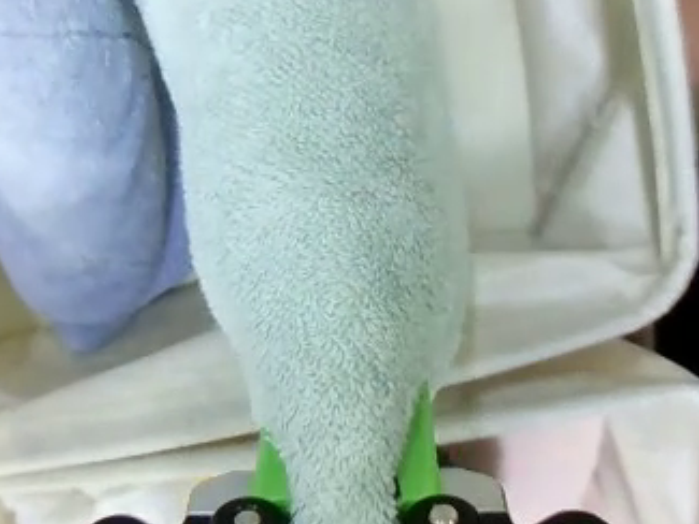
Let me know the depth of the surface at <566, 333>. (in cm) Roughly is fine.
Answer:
I'd say 24 centimetres.
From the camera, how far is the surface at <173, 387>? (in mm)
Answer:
Around 239 millimetres.
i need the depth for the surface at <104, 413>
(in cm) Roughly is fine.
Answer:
About 23 centimetres from the camera.
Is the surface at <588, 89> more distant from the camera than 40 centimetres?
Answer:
no
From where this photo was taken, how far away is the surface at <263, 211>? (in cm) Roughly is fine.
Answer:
Looks like 14 centimetres.
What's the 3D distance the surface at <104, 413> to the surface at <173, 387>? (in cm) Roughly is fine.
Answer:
It comes to 2 centimetres.
